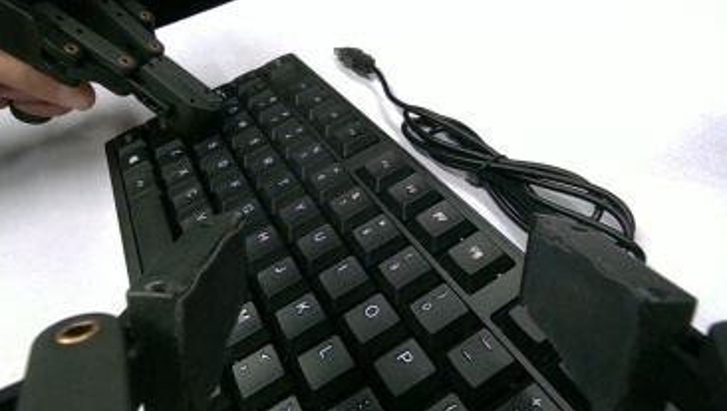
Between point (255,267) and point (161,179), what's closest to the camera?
point (255,267)
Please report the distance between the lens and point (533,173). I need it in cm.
~18.0 cm
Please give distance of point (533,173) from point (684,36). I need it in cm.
~15.7 cm
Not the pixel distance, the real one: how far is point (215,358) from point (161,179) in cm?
~16.5 cm
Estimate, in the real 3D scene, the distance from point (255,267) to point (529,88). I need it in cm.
~17.7 cm
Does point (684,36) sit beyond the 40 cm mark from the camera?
no
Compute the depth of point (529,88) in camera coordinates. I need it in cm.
~24.1 cm
